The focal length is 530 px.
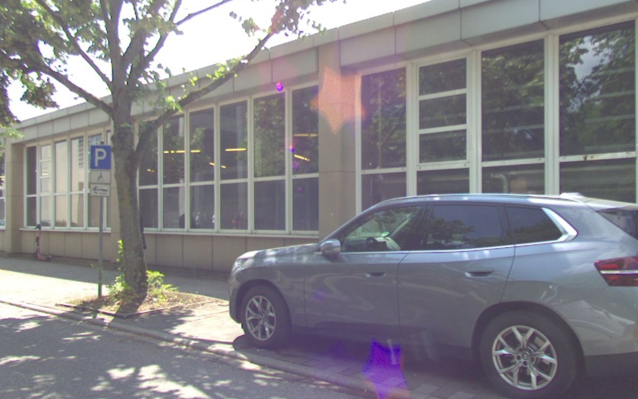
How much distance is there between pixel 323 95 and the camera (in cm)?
1018

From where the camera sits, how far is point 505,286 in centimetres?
430

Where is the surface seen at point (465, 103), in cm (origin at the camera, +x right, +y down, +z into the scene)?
(239, -151, 881)

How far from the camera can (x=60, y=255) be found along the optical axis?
1764cm

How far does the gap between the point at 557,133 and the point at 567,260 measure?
14.6ft

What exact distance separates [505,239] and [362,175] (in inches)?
225

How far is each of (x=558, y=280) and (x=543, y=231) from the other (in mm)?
463

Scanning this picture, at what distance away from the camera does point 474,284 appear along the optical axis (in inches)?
176

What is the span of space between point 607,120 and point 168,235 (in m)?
10.1

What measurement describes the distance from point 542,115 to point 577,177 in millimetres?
1109

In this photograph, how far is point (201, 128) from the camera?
50.4ft

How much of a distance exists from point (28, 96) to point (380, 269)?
8.65 metres

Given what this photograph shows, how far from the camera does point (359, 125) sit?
10233mm

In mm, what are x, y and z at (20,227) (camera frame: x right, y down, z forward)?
(-11250, 1024, 19653)

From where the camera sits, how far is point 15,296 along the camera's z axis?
10553 millimetres

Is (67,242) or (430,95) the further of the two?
(67,242)

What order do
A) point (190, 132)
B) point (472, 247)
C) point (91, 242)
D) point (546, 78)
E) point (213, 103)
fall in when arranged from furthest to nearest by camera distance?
1. point (91, 242)
2. point (190, 132)
3. point (213, 103)
4. point (546, 78)
5. point (472, 247)

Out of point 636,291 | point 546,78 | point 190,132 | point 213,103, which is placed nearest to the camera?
point 636,291

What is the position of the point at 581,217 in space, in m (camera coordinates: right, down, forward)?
(2.07, 0.14, 4.27)

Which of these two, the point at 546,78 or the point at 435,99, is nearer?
the point at 546,78

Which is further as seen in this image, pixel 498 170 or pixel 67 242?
pixel 67 242

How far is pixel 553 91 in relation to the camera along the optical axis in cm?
805

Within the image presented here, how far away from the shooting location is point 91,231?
1664cm
